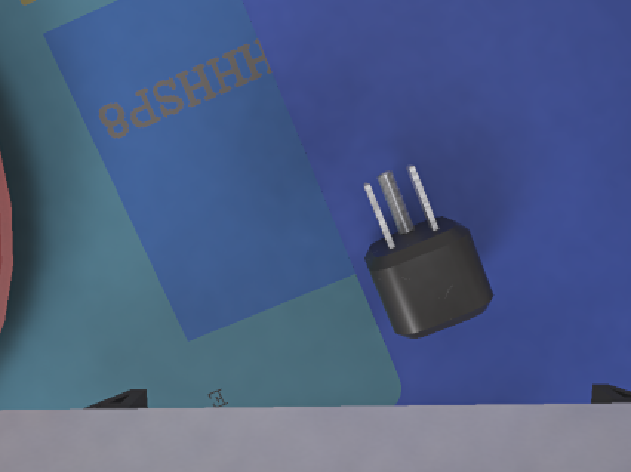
In three-dimensional space, how far apart are the spot at [246, 101] and the plug at [424, 265]? Roughly is fine. Spell it out.

seven centimetres

i need the depth for the spot at [216, 238]
Roughly is fine. Spell it out.

nineteen centimetres

Length of the straight line joining the spot at [216, 238] and the spot at [139, 86]? Roughly is fine. Spell it out.

five centimetres

Is the spot at [25, 196] or the plug at [424, 265] the nearer one?

the plug at [424, 265]

What's the z-distance of the spot at [246, 101] from the camera? Roughly is fine. Spell it out.

eighteen centimetres

More than 12 centimetres between the camera and the spot at [216, 55]? (yes/no)

yes

Depth of the spot at [139, 86] from the viewer? Roughly is fine. Spell it out.

eighteen centimetres

Work out how far the spot at [532, 27] is from the camera's viewpoint. Roughly is fine. Spell it out.

eighteen centimetres

